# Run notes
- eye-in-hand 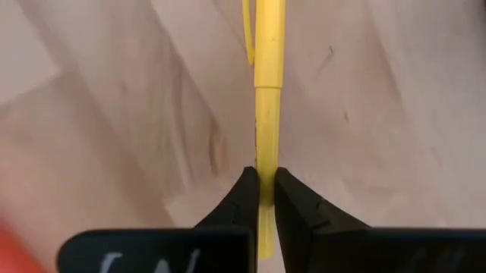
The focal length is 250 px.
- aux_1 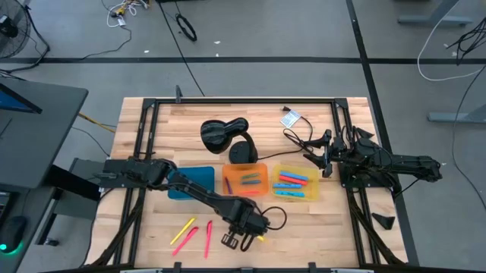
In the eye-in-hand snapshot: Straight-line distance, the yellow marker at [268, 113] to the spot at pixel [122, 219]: 0.092 m.
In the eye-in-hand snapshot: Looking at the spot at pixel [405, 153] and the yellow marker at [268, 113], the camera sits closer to the yellow marker at [268, 113].
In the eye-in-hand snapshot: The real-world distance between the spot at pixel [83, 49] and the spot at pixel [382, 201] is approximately 0.168 m.
